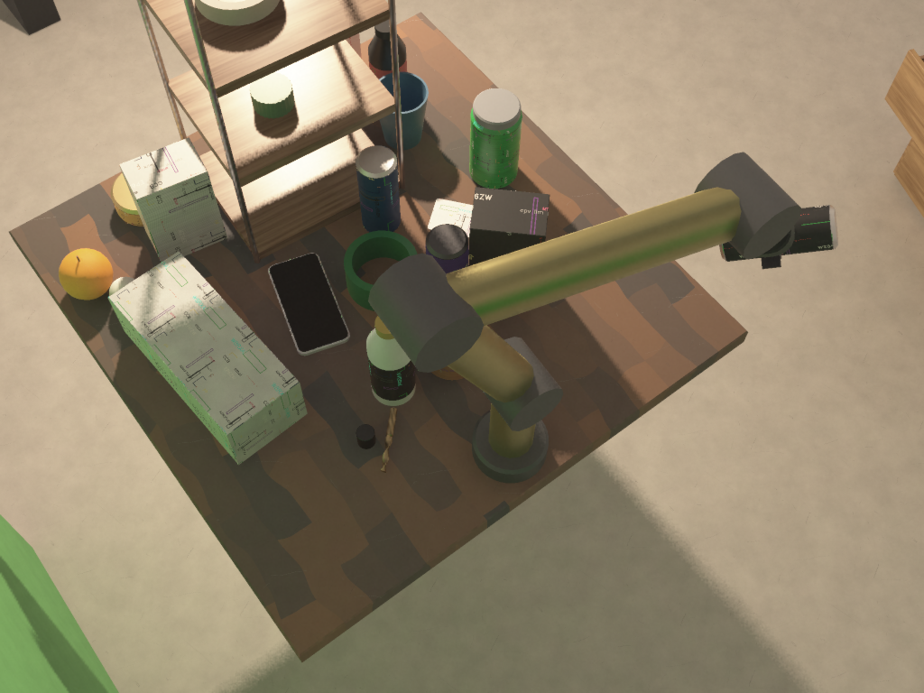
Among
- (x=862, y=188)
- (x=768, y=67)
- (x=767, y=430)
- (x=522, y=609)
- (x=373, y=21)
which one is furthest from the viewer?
(x=768, y=67)

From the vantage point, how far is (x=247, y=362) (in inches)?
52.10

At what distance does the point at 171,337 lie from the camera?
52.71 inches

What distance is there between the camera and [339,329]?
1.44 meters

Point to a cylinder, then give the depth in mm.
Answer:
(365, 436), 1344 mm

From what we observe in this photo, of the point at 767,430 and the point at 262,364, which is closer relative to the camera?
the point at 262,364

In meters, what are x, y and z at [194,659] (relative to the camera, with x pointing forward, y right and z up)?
(2.082, -0.501, -0.586)

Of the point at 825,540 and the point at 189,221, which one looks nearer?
the point at 189,221

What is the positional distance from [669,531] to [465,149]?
38.93 inches

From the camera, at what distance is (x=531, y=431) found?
127.8 centimetres

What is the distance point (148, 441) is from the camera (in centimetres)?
230.1

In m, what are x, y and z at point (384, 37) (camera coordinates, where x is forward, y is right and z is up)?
(1.511, -0.105, 0.420)

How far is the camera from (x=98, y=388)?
236.1 cm

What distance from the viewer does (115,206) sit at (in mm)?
1509

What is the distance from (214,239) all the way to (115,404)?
0.96m

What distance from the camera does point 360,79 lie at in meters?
1.43

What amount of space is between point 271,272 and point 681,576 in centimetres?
111.6

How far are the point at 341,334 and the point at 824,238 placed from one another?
60.4 cm
